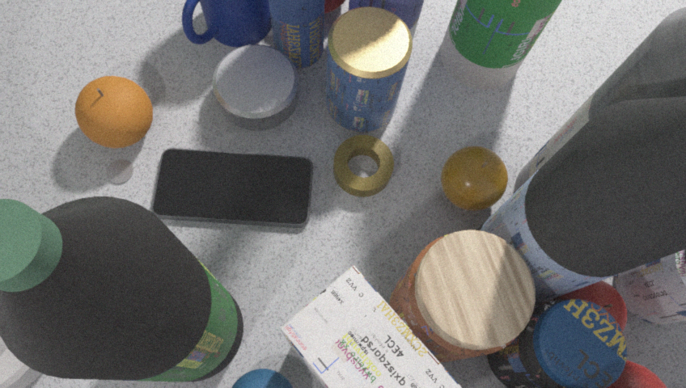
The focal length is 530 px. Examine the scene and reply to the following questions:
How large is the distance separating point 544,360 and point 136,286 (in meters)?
0.27

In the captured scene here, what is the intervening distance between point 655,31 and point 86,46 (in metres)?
0.53

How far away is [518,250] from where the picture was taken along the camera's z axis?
0.38 m

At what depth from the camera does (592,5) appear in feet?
2.03

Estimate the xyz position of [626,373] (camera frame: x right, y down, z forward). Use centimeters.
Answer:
(22.4, 14.2, 41.8)

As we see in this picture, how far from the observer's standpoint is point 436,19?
60.1 centimetres

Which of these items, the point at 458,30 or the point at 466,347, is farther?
the point at 458,30

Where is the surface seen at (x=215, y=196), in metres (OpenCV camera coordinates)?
(-0.122, 0.002, 0.508)

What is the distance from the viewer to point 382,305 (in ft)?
1.08

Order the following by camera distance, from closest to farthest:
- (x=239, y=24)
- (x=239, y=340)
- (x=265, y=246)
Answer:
(x=239, y=340) < (x=265, y=246) < (x=239, y=24)

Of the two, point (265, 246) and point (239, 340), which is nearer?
point (239, 340)

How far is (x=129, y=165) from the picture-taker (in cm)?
52.1

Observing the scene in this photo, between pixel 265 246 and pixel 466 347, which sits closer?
pixel 466 347

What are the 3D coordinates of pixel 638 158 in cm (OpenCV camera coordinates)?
(14.5, -1.7, 25.9)

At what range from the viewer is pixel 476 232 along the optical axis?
37.6cm

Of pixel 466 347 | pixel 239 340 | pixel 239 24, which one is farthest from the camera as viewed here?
pixel 239 24

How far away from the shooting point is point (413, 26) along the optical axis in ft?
1.80

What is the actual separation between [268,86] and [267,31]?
92 mm

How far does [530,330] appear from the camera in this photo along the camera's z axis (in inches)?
15.14

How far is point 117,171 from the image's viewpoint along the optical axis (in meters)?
0.52

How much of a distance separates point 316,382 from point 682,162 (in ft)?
1.10

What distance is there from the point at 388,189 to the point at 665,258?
244mm

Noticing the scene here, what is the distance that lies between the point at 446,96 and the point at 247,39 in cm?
22.1
